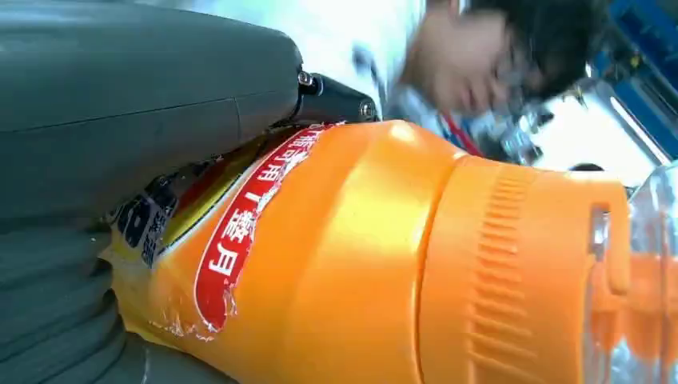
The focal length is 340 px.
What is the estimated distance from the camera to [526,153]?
12.990 feet
